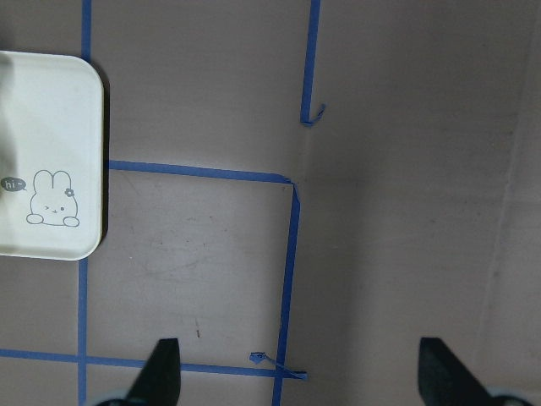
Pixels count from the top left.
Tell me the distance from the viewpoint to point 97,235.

I'd say 17.6 inches.

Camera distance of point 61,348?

Around 18.7 inches.

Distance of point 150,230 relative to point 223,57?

It's about 8.3 inches.

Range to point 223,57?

Close to 16.6 inches.

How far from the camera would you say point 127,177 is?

It's about 17.4 inches away.

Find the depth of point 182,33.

Estimated at 16.5 inches.

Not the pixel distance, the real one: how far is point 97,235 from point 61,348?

Looks like 6.0 inches.

